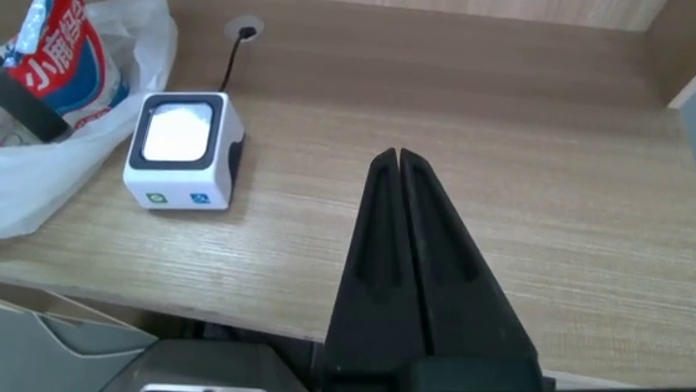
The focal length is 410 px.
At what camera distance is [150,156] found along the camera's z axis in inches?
16.11

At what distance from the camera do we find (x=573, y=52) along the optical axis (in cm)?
55.2

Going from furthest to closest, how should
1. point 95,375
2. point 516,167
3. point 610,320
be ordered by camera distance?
point 95,375, point 516,167, point 610,320

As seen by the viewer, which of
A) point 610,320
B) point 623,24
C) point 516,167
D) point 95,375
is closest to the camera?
point 610,320

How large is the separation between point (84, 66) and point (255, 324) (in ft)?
1.134

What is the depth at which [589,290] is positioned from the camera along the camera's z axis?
393 millimetres

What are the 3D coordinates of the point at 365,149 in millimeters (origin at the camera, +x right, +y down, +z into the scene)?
(21, -54, 477)

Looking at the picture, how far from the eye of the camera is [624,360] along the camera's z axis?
1.187ft

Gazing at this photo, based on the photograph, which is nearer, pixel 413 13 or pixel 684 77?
pixel 684 77

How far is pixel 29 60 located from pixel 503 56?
0.553 metres

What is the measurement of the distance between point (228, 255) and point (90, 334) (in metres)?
0.910

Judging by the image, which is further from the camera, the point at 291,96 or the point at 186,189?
the point at 291,96

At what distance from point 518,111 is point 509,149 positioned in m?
0.064

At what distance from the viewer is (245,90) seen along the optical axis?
531mm

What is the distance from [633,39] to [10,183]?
0.783 meters

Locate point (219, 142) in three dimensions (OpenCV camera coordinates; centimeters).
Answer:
(-13.1, -5.5, 42.1)

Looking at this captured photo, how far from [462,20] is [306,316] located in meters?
0.475

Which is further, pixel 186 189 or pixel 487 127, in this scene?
pixel 487 127

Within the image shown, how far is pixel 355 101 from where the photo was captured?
1.694ft

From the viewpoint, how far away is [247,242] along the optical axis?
424 mm

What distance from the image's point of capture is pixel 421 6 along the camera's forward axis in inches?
23.49

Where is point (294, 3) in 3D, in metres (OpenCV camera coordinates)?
(-0.082, -0.297, 0.619)

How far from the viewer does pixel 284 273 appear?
15.98 inches
